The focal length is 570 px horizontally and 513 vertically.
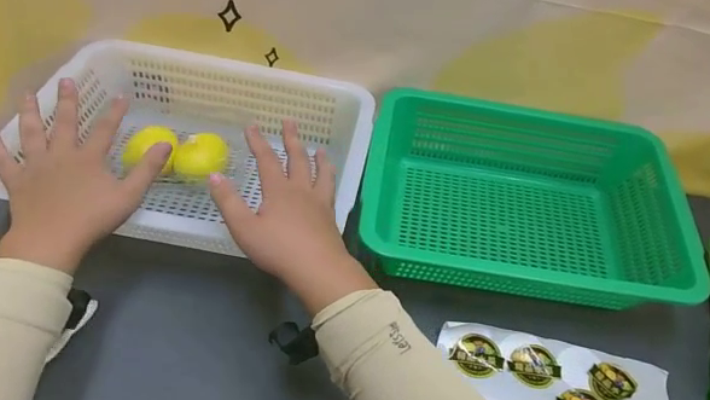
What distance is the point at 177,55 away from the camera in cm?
68.2

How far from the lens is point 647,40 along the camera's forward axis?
24.35 inches

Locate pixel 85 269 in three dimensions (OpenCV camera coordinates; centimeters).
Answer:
(-27.0, 7.7, 58.9)

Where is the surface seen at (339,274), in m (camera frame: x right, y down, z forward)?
(-0.011, 0.064, 0.446)

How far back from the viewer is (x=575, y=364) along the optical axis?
585mm

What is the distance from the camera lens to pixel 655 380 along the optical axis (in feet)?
1.892

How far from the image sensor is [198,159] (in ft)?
2.171

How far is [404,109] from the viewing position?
2.207ft

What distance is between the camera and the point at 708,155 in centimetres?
72.0

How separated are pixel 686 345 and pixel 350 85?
0.500m

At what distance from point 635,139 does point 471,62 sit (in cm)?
22.8

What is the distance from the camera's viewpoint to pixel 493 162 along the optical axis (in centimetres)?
75.5

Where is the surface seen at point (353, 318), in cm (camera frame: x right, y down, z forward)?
(-0.1, 9.4, 41.2)

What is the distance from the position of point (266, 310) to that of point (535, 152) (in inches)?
16.27

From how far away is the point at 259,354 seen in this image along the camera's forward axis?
1.711 ft
